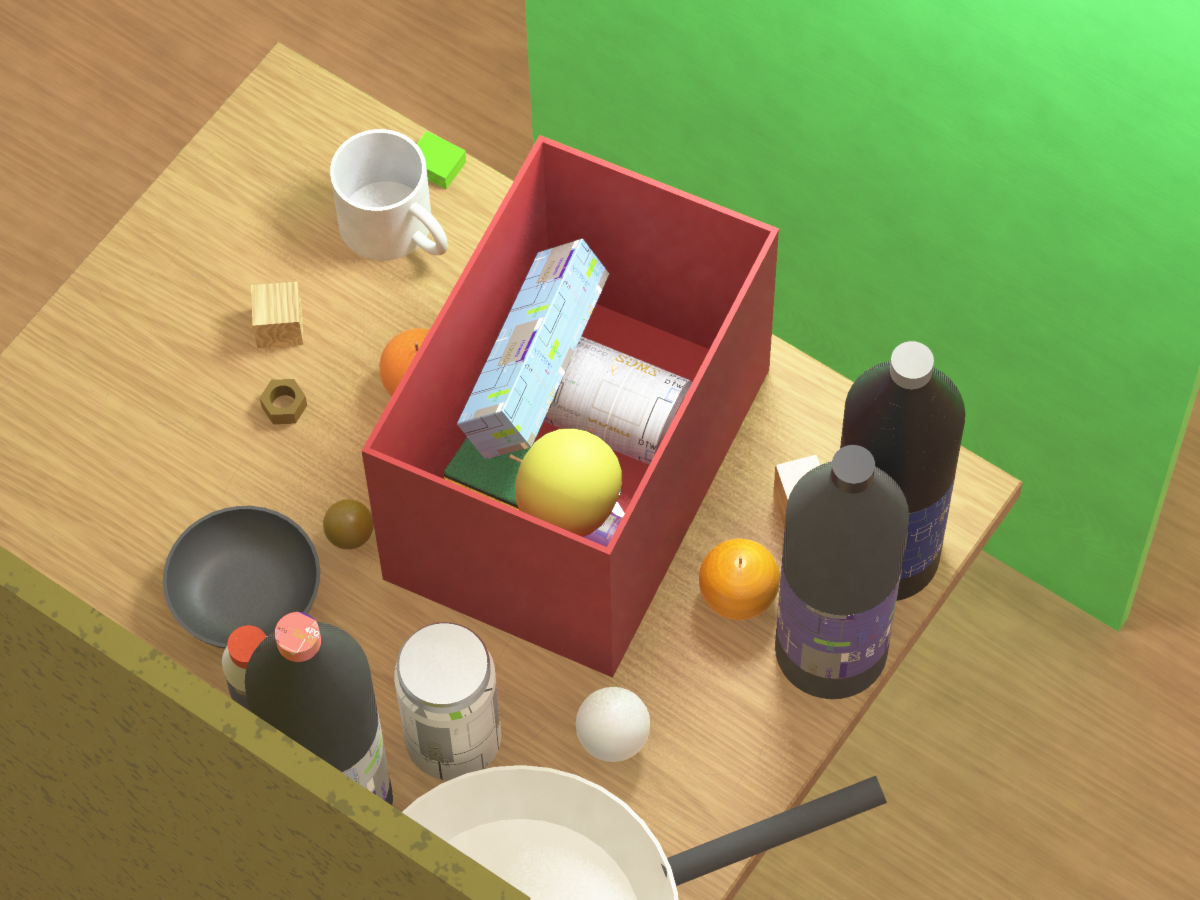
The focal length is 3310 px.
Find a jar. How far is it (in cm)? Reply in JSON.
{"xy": [448, 700], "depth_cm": 240.3}
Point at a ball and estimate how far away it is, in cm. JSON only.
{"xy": [348, 524], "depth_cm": 258.7}
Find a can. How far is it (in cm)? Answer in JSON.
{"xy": [617, 399], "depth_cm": 259.4}
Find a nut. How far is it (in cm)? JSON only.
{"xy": [282, 390], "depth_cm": 267.6}
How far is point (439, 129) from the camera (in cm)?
390.7
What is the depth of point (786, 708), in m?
2.551
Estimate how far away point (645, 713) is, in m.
2.505
